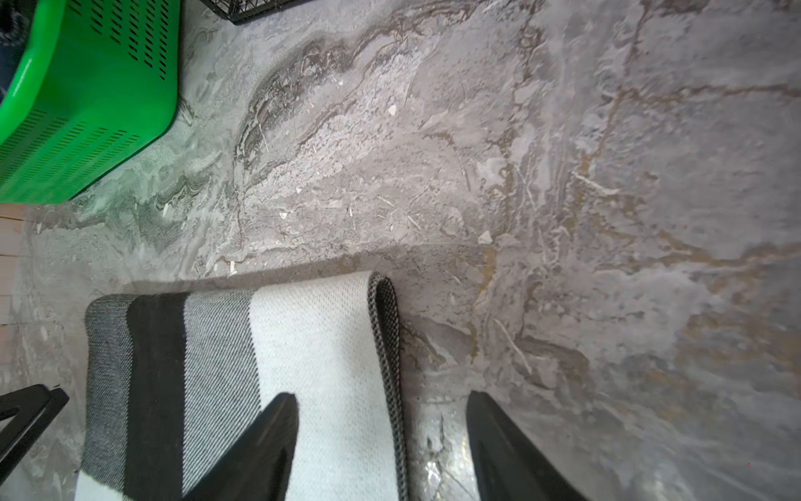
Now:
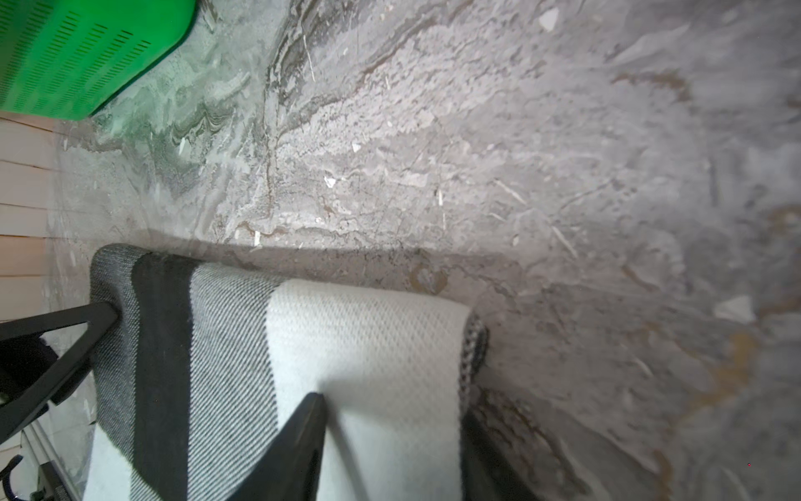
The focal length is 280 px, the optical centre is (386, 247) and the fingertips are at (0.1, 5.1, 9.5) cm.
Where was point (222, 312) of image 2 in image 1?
[213, 320]
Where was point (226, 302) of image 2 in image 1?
[217, 311]
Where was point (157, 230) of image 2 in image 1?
[142, 281]
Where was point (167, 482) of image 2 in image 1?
[161, 487]
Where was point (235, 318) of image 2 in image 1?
[225, 320]
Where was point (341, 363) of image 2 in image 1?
[304, 323]
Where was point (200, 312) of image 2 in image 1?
[194, 326]
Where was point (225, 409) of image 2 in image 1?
[216, 399]
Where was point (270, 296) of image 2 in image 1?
[252, 297]
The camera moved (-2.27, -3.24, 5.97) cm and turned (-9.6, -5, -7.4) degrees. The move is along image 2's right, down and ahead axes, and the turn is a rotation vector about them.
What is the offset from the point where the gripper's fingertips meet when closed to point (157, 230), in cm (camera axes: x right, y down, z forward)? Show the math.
Match in image 1: (142, 281)
Lens distortion: small
Corrected for the turn = (142, 281) rotated by (9.6, 5, 7.4) degrees = (182, 205)
Parallax in x = 182 - 157 = 25 px
Pixels from centre = 182 - 386 = -204 px
Depth = (focal length · move right - pixels from centre · move ahead) / parallax = (280 · (-2.27) - (-204) · 5.97) / 25 = (-635.6 - (-1217.88)) / 25 = 582.28 / 25 = 23.3 cm
Right of the camera = (x - centre x) · depth / focal length = (157 - 386) · 23.3 / 280 = -19.1 cm
Down from the camera = (y - centre y) · depth / focal length = (230 - 247) · 23.3 / 280 = -1.4 cm
Offset = (right, down, depth) - fingertips = (-19.1, -1.4, 23.3) - (0.1, 5.1, 9.5) = (-19.2, -6.5, 13.8) cm
Between the fingers? no
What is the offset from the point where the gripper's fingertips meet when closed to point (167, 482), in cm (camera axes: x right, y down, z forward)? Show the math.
Match in image 1: (161, 487)
Lens distortion: small
Corrected for the turn = (161, 487) rotated by (9.6, 5, 7.4) degrees = (198, 381)
Parallax in y = 381 - 482 = -101 px
Pixels from centre = 381 - 247 = 134 px
Depth = (focal length · move down - pixels from centre · move ahead) / parallax = (280 · (-3.24) - 134 · 5.97) / (-101) = (-907.2 - 799.98) / (-101) = -1707.18 / (-101) = 16.9 cm
Right of the camera ≈ -13.2 cm
Down from the camera ≈ 13.2 cm
Offset = (right, down, depth) - fingertips = (-13.2, 13.2, 16.9) - (0.1, 5.1, 9.5) = (-13.3, 8.1, 7.4) cm
Between the fingers? no
